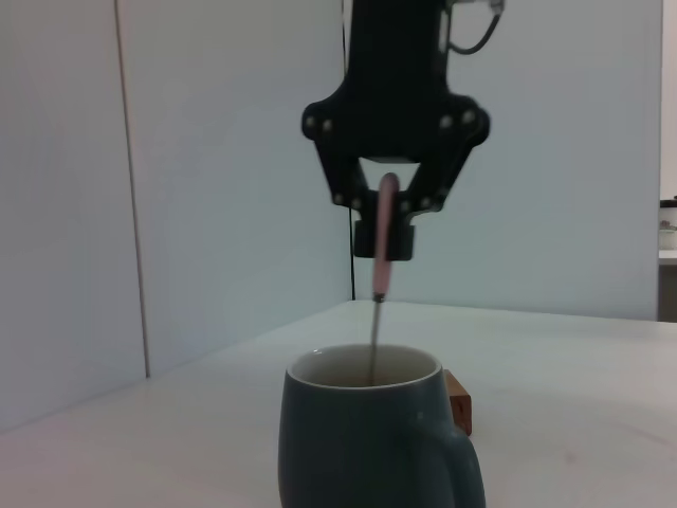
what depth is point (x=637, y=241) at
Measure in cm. The depth is 81.3 centimetres.
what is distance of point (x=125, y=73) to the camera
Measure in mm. 618 millimetres.
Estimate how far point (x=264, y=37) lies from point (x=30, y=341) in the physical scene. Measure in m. I'd say 0.463 metres.
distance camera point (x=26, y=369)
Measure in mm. Close to 547 millimetres.
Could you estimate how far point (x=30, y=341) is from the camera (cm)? It's about 54.8 centimetres away.
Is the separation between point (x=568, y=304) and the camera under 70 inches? Yep.
